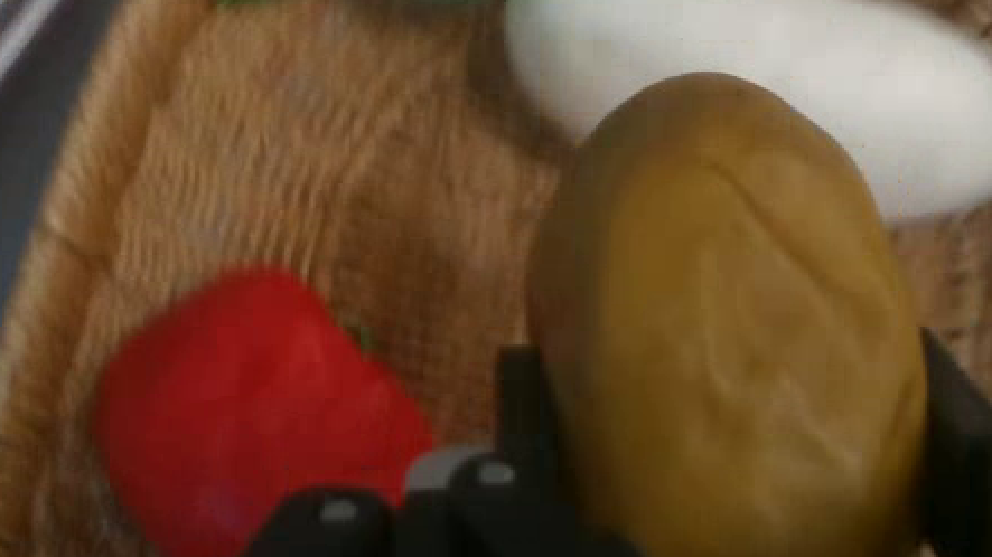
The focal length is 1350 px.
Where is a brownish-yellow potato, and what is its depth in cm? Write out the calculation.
Position in the image: (724, 316)
Edge pixels: (558, 402), (912, 307)
Span in pixels = √((912 − 558)² + (402 − 307)²) = 367 px
Real span ≈ 4.3 cm
Depth = focal length × real span / span in pixels = 1350 × 4.3 / 367 = 15.8 cm
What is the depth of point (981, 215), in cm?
34.5
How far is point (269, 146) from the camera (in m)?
0.364
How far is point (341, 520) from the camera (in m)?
0.129
